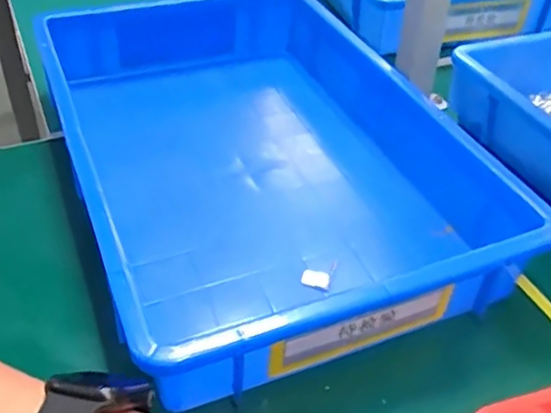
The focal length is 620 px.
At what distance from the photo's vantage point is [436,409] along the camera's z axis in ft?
1.283

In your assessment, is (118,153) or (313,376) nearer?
(313,376)

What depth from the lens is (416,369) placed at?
41.0 centimetres

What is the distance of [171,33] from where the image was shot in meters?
0.652

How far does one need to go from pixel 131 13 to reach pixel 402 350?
0.410 meters

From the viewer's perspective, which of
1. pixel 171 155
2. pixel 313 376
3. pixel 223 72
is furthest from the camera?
pixel 223 72

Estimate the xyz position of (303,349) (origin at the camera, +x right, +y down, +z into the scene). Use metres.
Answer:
(0.017, 0.087, 0.384)

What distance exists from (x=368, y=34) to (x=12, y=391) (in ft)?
1.777

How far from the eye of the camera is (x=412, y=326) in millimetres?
421

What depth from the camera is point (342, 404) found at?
390mm

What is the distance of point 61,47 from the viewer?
0.590 m

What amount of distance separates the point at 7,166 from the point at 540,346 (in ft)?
1.430

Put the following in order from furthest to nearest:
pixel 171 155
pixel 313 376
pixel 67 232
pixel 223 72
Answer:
pixel 223 72
pixel 171 155
pixel 67 232
pixel 313 376

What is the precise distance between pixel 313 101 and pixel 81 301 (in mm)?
333

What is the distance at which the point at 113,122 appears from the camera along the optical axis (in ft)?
1.985

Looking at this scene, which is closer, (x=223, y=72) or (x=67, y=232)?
(x=67, y=232)

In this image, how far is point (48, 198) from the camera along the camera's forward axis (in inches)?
19.54

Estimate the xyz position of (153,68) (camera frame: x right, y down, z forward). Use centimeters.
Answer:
(-13.0, -14.8, 65.6)

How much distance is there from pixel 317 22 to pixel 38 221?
0.357 meters

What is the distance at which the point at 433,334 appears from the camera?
1.402ft

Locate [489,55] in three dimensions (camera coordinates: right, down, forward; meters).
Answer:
(0.205, -0.145, 0.592)

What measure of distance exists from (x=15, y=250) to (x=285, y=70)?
34.5 cm

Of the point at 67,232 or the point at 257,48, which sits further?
the point at 257,48
